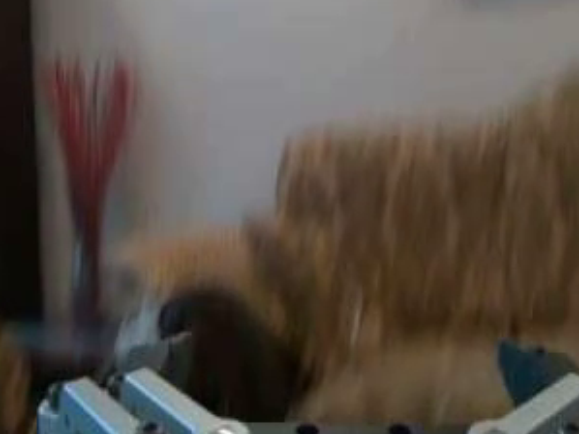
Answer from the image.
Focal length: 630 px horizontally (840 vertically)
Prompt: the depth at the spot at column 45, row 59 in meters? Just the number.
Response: 2.70

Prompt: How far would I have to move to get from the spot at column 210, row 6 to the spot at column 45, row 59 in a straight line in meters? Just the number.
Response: 0.78

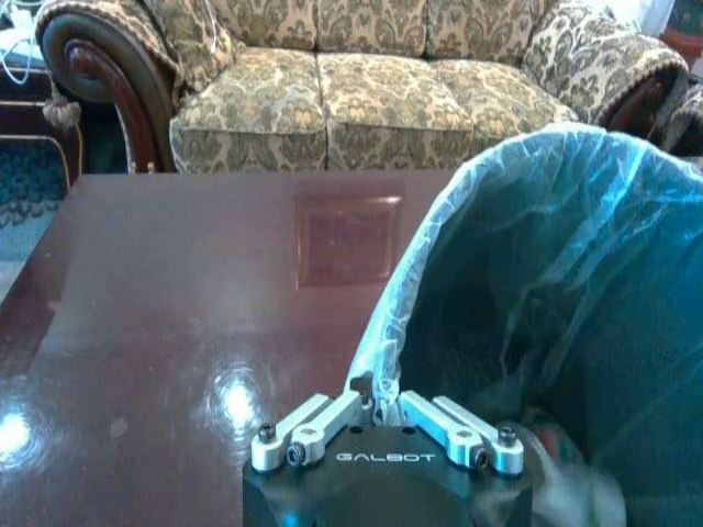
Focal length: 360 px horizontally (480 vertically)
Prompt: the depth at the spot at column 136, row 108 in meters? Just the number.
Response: 1.13

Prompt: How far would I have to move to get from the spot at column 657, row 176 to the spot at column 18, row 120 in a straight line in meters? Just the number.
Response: 1.64

